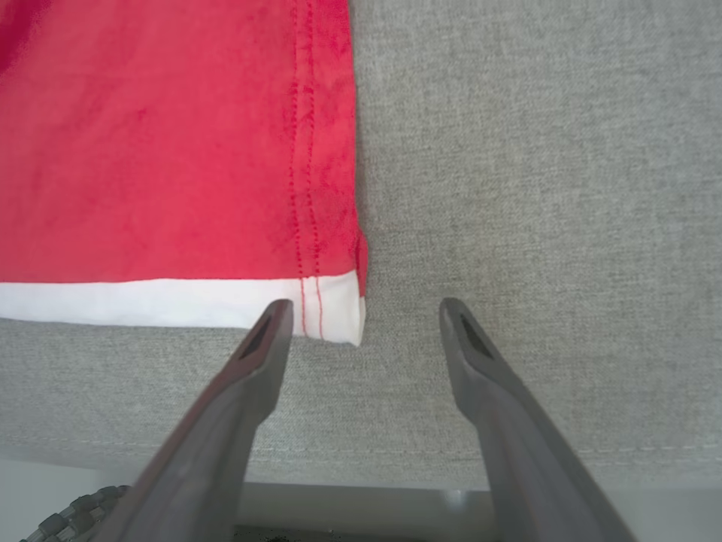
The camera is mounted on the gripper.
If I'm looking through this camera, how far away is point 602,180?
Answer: 0.101 metres
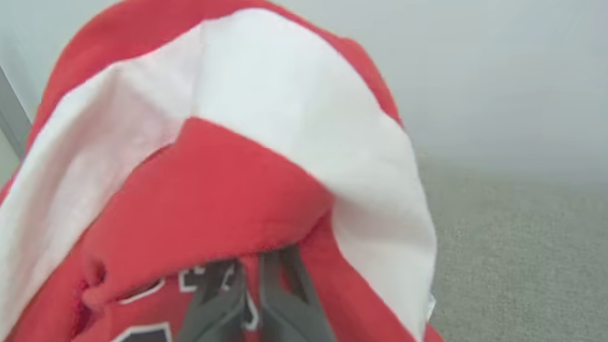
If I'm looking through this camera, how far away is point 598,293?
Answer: 0.264 metres
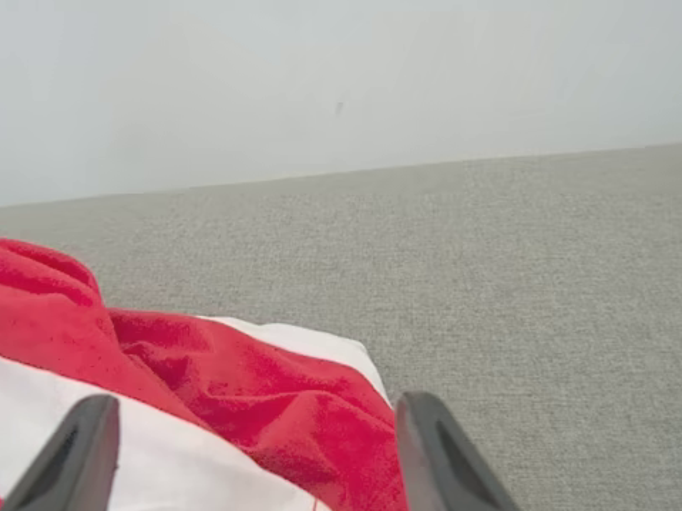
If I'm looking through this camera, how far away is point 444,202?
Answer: 0.399 metres
